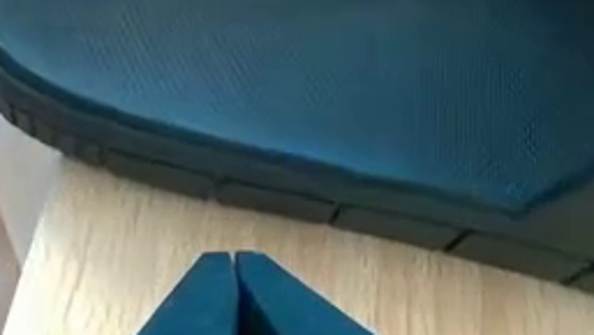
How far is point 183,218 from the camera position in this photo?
174 millimetres

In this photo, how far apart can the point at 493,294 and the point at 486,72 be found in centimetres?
5.0

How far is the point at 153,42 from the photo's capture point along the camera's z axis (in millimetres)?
156

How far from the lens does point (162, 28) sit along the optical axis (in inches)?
6.25

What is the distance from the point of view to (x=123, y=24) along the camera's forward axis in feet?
0.516

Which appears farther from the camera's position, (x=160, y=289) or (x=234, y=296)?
(x=160, y=289)

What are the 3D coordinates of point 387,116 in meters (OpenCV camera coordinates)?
(0.017, -0.010, 0.157)

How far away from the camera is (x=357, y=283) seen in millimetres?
173

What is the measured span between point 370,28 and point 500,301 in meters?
0.067

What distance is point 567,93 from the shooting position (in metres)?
0.167

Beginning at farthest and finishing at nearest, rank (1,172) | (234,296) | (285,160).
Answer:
1. (1,172)
2. (285,160)
3. (234,296)

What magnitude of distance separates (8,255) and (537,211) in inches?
9.02

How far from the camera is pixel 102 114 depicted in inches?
5.93

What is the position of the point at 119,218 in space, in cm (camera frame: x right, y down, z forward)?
(-4.2, 1.2, 17.1)

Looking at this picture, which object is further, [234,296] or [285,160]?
[285,160]

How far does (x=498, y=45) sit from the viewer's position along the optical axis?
17.3 cm

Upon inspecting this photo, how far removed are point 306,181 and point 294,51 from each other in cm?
2.9

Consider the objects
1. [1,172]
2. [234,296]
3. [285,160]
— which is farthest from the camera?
[1,172]

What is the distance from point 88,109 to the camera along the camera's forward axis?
15.0cm

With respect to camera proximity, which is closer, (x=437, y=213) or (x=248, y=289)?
(x=248, y=289)

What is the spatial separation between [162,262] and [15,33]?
0.060 metres

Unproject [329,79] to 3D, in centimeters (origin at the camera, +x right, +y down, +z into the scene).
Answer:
(0.6, -1.8, 16.0)
